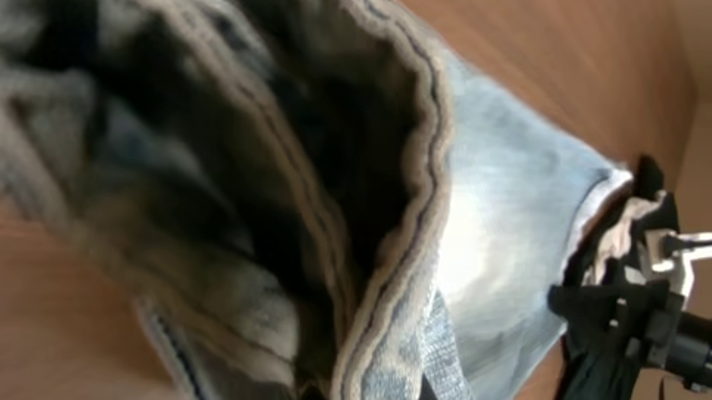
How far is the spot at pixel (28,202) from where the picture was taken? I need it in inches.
The spot at pixel (28,202) sits about 5.4 in away.
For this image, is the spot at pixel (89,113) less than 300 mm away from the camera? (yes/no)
yes
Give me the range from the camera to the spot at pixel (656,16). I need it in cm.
The camera is 57.6 cm from the spot at pixel (656,16).
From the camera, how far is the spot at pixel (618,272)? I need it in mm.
Close to 580 mm.
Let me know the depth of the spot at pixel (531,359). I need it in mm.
454 mm.
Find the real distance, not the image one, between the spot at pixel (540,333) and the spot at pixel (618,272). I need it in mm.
Looks like 193 mm.
